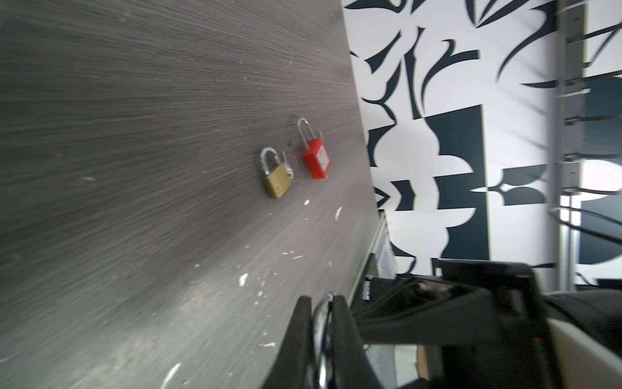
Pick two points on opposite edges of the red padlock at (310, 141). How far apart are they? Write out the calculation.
Real size ≈ 9.2 cm
Endpoints: (302, 118), (323, 178)
Apparent size = √((323 - 302)² + (178 - 118)²) = 64 px
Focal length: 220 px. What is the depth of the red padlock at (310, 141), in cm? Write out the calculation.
Distance = focal length × real size / apparent size = 220 × 9.2 / 64 = 31.6 cm
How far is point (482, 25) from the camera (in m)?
0.506
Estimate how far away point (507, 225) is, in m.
0.607
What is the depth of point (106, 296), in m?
0.121
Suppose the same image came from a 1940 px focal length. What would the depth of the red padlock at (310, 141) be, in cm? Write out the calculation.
Distance = focal length × real size / apparent size = 1940 × 9.2 / 64 = 278.9 cm
